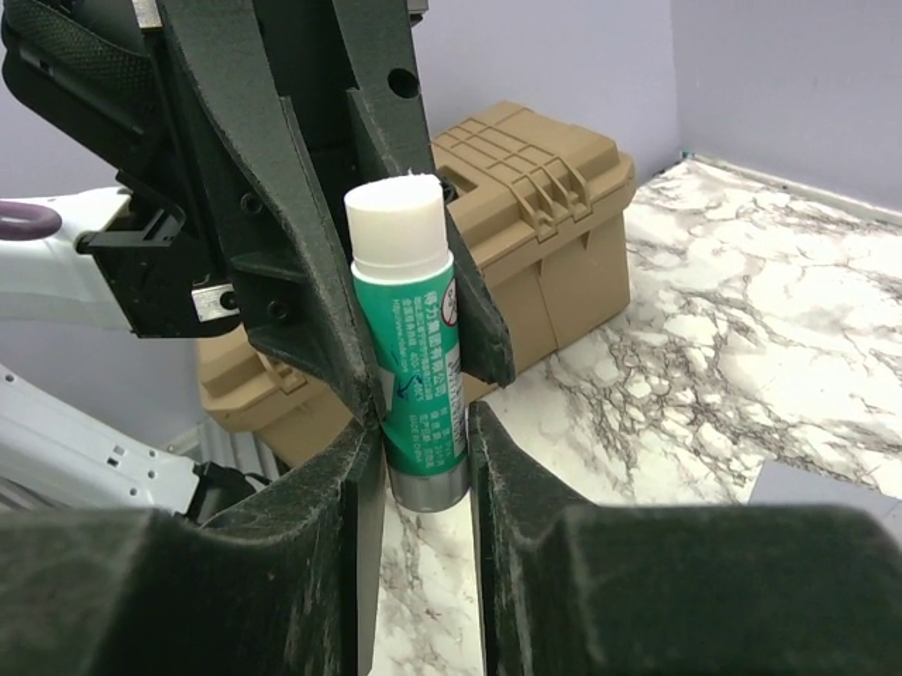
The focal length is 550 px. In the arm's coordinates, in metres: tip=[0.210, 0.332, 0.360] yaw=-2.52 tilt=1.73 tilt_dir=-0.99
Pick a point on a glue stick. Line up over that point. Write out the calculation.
Glue stick: at (402, 268)
Where the gripper would land: (433, 414)
Error right in the picture ≈ 0.014 m (measured parallel to the ground, though from here the point appears left of the landing spot)
Error up in the picture ≈ -0.019 m (measured parallel to the ground, though from here the point appears above the landing spot)
Picture right, in the arm's axes = (cos(yaw), sin(yaw)) = (cos(-2.52), sin(-2.52)) = (-0.813, -0.582)
Picture up, in the arm's axes = (-sin(yaw), cos(yaw)) = (0.582, -0.813)
Move = error right · picture right + error up · picture up = 0.014 · (-0.813, -0.582) + (-0.019) · (0.582, -0.813) = (-0.022, 0.007) m
Target = tip + move = (0.210, 0.332) + (-0.022, 0.007) = (0.188, 0.339) m
Distance to move = √((-0.022)² + 0.007²) = 0.023 m
Already lined up (within 0.02 m)? 0.023 ≥ 0.02, so no
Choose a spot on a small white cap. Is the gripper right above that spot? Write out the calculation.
Small white cap: at (396, 214)
Where the gripper would land: (433, 414)
Error right in the picture ≈ 0.017 m (measured parallel to the ground, though from here the point appears left of the landing spot)
Error up in the picture ≈ -0.017 m (measured parallel to the ground, though from here the point appears above the landing spot)
Picture right, in the arm's axes = (cos(yaw), sin(yaw)) = (cos(-2.52), sin(-2.52)) = (-0.813, -0.582)
Picture up, in the arm's axes = (-sin(yaw), cos(yaw)) = (0.582, -0.813)
Move = error right · picture right + error up · picture up = 0.017 · (-0.813, -0.582) + (-0.017) · (0.582, -0.813) = (-0.024, 0.004) m
Target = tip + move = (0.210, 0.332) + (-0.024, 0.004) = (0.186, 0.336) m
Distance to move = √((-0.024)² + 0.004²) = 0.024 m
Lined up (within 0.02 m)? 0.024 ≥ 0.02, so no
